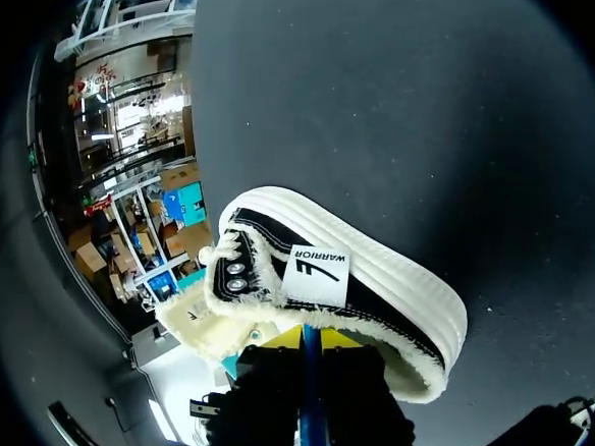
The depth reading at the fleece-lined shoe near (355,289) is 0.096 m.
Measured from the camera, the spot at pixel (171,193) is 1.302 m away.
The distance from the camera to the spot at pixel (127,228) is 1.979 m.
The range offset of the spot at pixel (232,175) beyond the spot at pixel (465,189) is 0.208 m.
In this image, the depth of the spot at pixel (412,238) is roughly 0.111 m.
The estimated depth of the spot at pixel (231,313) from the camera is 0.091 m.
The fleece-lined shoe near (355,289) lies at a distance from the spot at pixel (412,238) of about 0.047 m.
